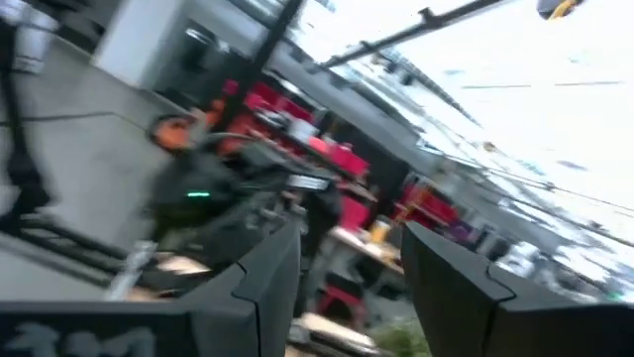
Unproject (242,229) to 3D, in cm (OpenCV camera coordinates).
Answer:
(-8.4, 5.4, 35.3)

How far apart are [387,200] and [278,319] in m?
5.106

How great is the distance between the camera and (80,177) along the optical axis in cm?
238.1

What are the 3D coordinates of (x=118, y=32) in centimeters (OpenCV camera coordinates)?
(-276.3, -204.1, 437.1)

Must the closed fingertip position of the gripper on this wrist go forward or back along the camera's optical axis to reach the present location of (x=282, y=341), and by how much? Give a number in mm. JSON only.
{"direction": "back", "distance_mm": 29}

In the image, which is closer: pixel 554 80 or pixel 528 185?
pixel 554 80

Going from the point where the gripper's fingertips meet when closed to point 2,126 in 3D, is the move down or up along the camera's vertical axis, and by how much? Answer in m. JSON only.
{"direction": "up", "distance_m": 0.116}

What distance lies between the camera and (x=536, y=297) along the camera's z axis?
0.188 ft

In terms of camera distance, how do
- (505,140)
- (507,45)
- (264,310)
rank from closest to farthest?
(264,310) < (507,45) < (505,140)

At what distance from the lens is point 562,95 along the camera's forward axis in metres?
3.378

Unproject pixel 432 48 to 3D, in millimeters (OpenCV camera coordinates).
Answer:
(1285, -1496, 3607)

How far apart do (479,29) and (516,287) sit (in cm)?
349.8

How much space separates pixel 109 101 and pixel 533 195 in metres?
6.193

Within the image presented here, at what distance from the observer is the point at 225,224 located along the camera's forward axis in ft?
1.180

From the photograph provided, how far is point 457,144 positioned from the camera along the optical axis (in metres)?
4.923

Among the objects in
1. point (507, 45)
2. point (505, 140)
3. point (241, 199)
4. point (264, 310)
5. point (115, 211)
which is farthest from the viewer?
point (505, 140)

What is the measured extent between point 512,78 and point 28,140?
13.299ft

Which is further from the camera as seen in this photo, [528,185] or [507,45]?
[528,185]

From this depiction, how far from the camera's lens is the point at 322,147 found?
2.344 m

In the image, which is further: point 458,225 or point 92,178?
point 458,225

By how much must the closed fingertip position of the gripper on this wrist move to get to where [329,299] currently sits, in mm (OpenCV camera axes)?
(82, 1020, 2675)

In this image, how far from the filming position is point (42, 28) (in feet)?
10.826

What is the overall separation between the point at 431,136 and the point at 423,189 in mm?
830

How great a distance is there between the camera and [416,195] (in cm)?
493.4

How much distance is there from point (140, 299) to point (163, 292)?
2.08 inches

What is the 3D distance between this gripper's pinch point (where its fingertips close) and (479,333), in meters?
0.053

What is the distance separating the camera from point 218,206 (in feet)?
1.265
